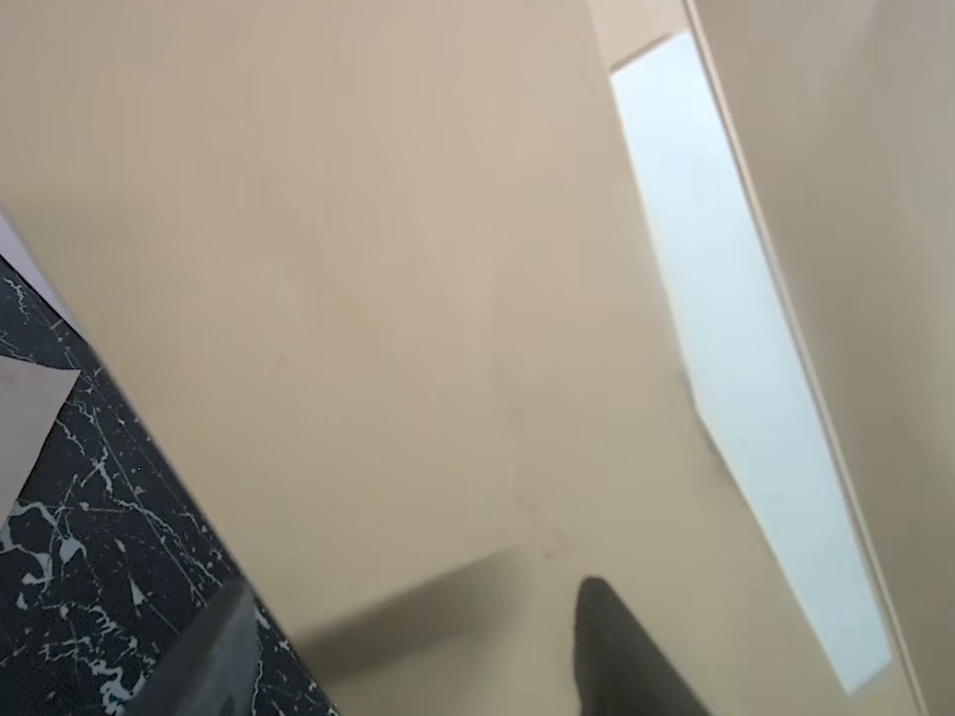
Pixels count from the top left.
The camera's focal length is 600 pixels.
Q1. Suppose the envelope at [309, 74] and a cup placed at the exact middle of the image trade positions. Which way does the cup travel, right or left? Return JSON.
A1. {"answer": "left"}

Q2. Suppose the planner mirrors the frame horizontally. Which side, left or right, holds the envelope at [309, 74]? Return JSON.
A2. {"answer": "right"}

